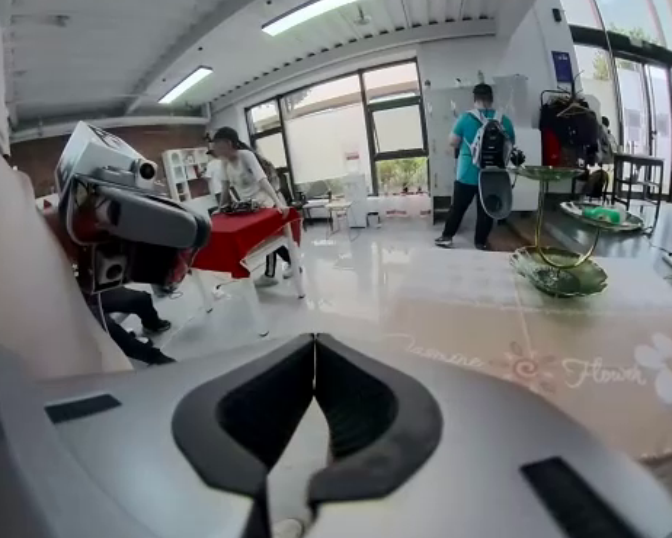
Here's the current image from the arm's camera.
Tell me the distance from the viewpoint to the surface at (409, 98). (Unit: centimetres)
274.3 cm

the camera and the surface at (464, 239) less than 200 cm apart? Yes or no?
no

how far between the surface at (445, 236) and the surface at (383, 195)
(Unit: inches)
56.3 in

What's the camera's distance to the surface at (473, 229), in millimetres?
2701 mm

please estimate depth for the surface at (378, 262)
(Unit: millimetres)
2382 mm

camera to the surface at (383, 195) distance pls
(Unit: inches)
135.1 in

